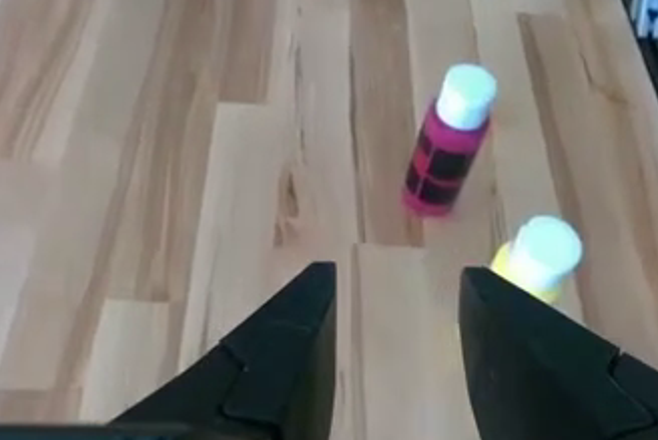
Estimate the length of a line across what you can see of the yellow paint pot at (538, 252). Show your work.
Real size ≈ 2.8 cm
Edge pixels: (514, 237), (572, 272)
Apparent size = √((572 - 514)² + (272 - 237)²) = 68 px
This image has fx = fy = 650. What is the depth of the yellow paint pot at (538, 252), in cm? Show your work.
Depth = focal length × real size / apparent size = 650 × 2.8 / 68 = 26.8 cm
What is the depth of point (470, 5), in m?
0.511
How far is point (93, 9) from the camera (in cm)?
46.6
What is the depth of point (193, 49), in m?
0.454
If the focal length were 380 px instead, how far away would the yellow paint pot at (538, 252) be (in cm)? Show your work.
Depth = focal length × real size / apparent size = 380 × 2.8 / 68 = 15.6 cm
